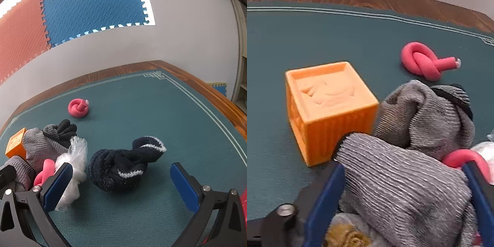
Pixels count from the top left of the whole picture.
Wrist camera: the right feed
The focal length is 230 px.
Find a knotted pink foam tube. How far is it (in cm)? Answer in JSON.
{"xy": [427, 64], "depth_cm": 27.7}
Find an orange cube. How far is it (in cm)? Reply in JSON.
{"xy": [329, 109], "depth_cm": 14.3}
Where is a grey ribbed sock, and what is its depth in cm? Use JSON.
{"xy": [406, 189], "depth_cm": 9.7}
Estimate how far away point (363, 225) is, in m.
0.112
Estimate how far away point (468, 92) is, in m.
0.301
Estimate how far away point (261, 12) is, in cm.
32.5
